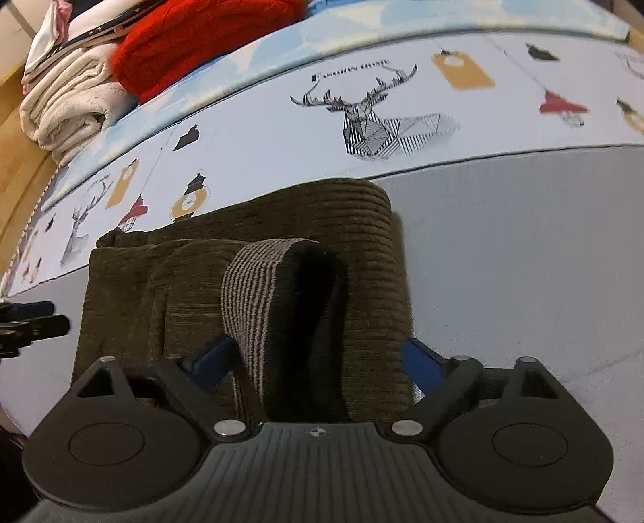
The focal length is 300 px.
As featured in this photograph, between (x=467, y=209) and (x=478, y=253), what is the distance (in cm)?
4.3

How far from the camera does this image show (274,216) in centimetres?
19.5

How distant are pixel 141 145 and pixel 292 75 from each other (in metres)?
0.386

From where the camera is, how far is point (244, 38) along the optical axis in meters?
0.614

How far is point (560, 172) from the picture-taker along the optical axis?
21.0 centimetres

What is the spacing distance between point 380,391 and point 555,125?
34.4 centimetres

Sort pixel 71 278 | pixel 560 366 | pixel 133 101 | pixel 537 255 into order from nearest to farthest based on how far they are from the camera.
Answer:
pixel 560 366 < pixel 537 255 < pixel 71 278 < pixel 133 101

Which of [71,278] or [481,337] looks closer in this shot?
[481,337]

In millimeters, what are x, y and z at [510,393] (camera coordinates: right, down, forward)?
(53, 33, 65)

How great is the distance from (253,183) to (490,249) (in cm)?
26.8

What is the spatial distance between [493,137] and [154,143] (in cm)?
62.8

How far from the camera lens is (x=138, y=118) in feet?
2.206

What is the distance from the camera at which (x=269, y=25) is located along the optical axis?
1.917 ft

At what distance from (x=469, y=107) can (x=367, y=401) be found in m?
0.338

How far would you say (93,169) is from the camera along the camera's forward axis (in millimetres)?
642

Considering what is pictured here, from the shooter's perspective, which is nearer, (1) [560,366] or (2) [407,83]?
(1) [560,366]

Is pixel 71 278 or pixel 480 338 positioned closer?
pixel 480 338

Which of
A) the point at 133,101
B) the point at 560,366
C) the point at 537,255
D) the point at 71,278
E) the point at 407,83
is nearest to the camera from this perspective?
the point at 560,366

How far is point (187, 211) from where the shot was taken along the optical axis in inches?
14.66

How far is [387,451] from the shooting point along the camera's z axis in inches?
1.96

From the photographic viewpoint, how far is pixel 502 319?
0.182 meters

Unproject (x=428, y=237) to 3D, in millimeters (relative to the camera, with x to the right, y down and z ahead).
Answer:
(90, -28, 232)

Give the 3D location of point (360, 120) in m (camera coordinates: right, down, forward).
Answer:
(0.053, -0.187, 0.337)
